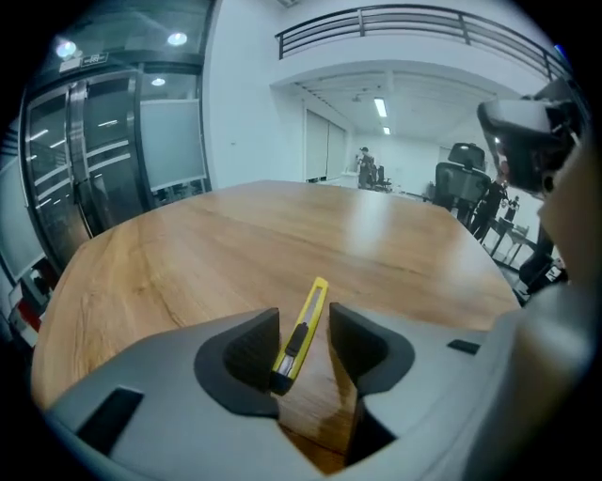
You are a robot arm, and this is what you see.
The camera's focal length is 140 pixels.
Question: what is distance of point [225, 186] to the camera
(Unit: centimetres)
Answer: 184.6 centimetres.

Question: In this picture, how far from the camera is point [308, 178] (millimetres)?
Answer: 3637 millimetres.

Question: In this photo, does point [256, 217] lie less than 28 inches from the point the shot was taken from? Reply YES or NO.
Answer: YES.

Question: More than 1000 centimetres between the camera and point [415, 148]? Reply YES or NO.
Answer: NO.

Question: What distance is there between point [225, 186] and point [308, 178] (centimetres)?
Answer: 237.1 centimetres.

